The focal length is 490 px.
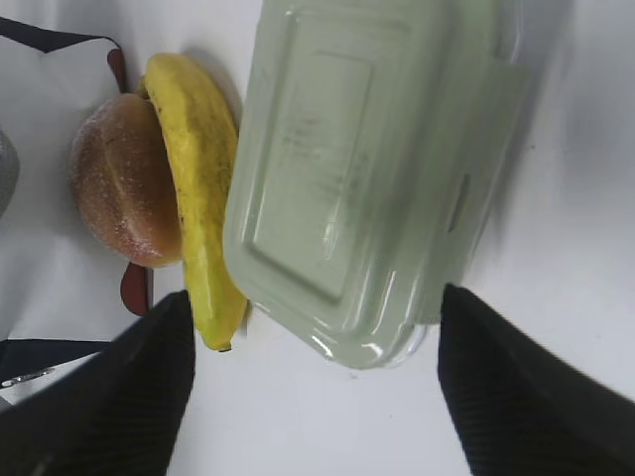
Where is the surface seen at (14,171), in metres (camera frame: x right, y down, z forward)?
(-0.180, -0.029, 0.289)

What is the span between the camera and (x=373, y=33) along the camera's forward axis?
0.519 feet

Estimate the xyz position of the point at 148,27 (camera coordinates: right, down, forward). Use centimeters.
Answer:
(-12.4, -13.9, 35.4)

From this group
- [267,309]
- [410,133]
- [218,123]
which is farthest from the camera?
[218,123]

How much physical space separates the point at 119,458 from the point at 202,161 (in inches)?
8.08

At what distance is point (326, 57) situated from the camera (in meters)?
0.172

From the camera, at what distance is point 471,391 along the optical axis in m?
0.099

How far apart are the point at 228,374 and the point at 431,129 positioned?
234mm

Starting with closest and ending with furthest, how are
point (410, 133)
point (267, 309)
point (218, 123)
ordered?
point (410, 133), point (267, 309), point (218, 123)

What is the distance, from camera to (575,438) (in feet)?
0.205

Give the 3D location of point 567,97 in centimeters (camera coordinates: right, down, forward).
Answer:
(8.8, -4.4, 17.5)

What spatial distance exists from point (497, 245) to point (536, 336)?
0.122 ft

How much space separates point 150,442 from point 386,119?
4.41 inches

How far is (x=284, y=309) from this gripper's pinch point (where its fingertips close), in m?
0.076

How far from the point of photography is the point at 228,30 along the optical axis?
29.4 centimetres

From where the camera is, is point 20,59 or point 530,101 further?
point 20,59

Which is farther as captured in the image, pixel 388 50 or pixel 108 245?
pixel 108 245

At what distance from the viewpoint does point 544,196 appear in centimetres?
18.2

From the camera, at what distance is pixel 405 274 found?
159mm

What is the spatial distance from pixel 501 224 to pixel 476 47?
0.079m

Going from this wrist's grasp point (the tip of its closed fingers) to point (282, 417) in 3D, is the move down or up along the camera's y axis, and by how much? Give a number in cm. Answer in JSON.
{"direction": "down", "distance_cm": 9.1}

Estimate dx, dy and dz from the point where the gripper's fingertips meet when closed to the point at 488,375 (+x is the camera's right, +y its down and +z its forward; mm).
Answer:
(32, 3, -31)

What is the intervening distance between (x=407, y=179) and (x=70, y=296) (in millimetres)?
276

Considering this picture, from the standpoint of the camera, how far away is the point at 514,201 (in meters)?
0.190

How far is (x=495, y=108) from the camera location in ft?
0.481

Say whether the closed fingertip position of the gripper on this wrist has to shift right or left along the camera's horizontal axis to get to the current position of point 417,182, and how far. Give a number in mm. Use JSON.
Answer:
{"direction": "right", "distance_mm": 32}

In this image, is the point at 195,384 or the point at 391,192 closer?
the point at 391,192
